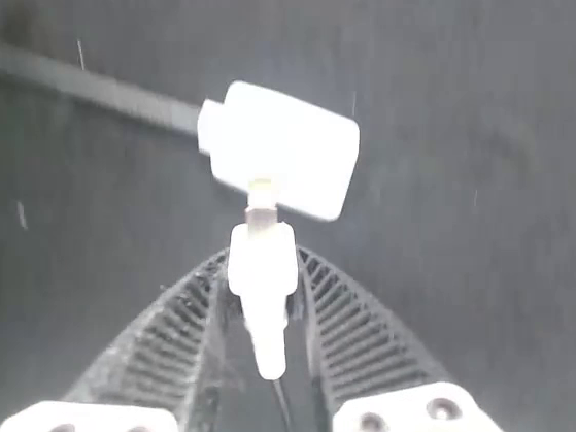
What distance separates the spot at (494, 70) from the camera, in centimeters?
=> 19.7 cm
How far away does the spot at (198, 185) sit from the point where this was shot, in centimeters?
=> 17.7 cm
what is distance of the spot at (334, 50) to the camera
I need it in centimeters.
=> 18.6 cm
